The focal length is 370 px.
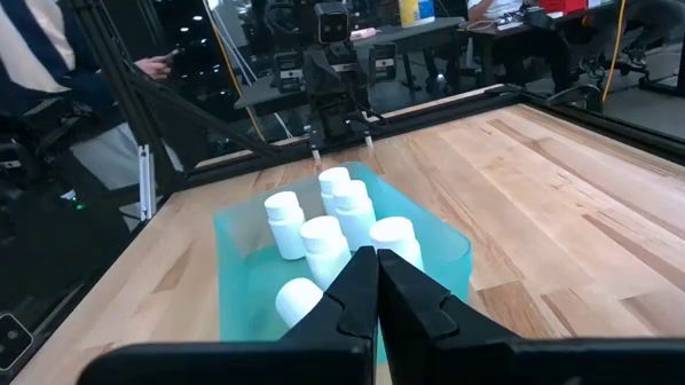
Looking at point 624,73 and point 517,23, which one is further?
point 624,73

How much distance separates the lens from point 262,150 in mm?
759

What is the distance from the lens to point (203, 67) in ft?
11.442

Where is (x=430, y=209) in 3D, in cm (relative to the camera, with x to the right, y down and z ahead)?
(10.7, 2.0, 45.0)

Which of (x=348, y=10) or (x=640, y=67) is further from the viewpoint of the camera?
(x=640, y=67)

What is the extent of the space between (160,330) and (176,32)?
12.060 feet

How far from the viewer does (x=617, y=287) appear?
0.275m

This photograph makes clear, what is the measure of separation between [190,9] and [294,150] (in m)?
3.301

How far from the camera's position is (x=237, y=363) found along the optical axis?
0.034m

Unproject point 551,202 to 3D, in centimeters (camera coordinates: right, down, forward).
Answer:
(22.9, 1.1, 40.1)

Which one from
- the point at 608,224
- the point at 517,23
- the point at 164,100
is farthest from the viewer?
the point at 517,23

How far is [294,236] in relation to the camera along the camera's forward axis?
41.0 cm

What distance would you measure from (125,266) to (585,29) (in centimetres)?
334.9

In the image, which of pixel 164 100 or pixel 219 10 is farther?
pixel 219 10

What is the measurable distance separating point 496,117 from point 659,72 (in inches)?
137.45

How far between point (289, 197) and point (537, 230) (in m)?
0.259

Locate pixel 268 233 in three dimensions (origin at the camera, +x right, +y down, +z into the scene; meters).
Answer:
(-0.093, 0.051, 0.463)

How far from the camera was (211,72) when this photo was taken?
350.6cm

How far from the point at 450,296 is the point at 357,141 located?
688mm

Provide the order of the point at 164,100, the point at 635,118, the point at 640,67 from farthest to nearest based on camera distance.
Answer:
the point at 640,67 > the point at 635,118 > the point at 164,100

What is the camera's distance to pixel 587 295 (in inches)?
10.87

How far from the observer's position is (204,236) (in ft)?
1.760

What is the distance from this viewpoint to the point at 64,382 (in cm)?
33.1
